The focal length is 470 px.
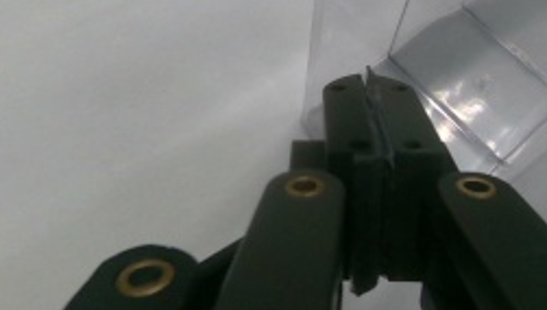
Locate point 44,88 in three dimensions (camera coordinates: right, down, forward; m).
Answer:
(-0.070, -0.020, 0.154)

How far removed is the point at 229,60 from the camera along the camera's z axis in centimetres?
16.1

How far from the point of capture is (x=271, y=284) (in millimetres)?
60

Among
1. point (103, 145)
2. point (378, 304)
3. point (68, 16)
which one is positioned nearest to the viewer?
point (378, 304)

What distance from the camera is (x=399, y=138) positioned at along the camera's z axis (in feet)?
0.29

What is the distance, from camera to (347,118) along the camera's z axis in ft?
0.32

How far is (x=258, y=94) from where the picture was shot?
0.15 meters

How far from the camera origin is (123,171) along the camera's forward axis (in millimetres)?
141

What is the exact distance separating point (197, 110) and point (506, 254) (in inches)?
4.30

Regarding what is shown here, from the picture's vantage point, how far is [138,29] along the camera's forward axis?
167 mm

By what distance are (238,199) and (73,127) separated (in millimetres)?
55

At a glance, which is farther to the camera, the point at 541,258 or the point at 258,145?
the point at 258,145

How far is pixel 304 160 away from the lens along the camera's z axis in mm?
96

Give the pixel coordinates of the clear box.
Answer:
(524,31)

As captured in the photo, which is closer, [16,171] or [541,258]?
[541,258]

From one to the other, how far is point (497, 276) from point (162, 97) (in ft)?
0.39

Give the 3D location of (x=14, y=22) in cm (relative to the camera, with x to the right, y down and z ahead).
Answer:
(-8.5, -4.4, 16.7)

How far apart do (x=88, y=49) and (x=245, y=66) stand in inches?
2.02
